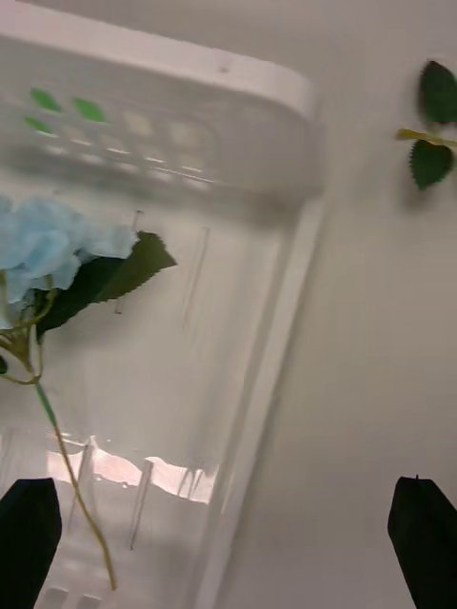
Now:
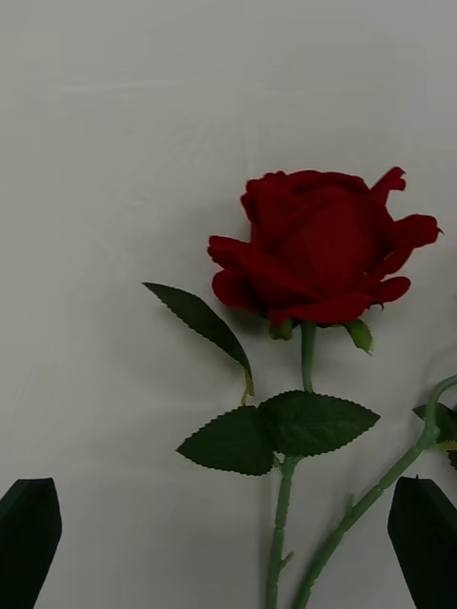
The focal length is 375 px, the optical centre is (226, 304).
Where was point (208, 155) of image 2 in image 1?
out of view
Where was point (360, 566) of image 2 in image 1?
out of view
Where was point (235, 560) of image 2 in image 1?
out of view
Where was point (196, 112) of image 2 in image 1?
out of view
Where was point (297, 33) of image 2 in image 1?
out of view
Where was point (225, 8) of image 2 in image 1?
out of view
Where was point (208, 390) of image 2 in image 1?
out of view
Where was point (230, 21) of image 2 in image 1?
out of view
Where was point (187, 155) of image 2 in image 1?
out of view
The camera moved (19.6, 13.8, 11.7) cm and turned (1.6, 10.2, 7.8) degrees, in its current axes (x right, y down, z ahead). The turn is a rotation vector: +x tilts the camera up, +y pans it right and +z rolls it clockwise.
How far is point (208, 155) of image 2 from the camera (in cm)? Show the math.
In image 1: out of view, so can't triangulate
Depth by eye ≈ 19.0 cm
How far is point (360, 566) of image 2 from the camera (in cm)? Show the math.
In image 1: out of view, so can't triangulate
Depth by eye ≈ 21.4 cm
